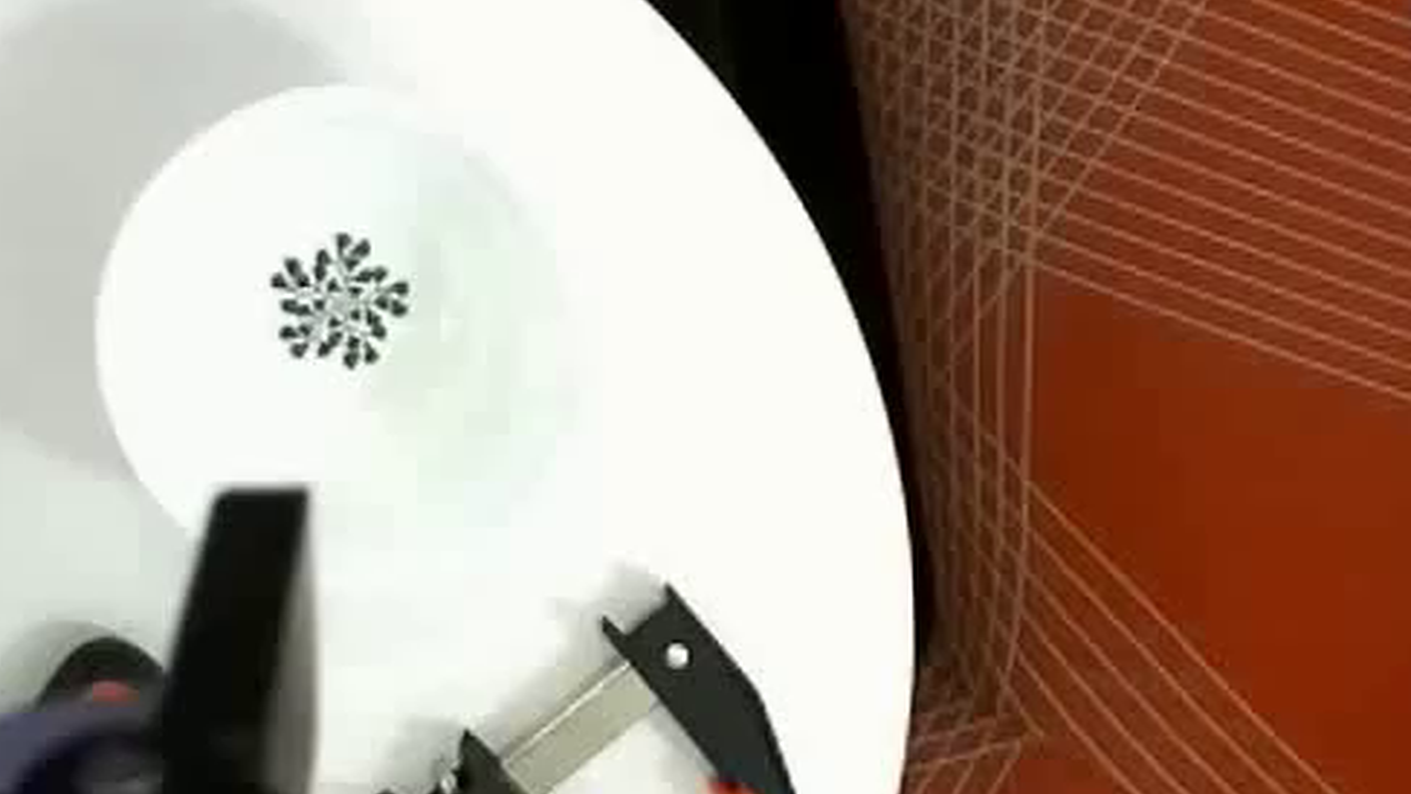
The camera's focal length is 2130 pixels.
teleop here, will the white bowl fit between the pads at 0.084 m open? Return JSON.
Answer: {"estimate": false}
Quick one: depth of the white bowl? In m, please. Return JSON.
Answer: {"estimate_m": 0.680}
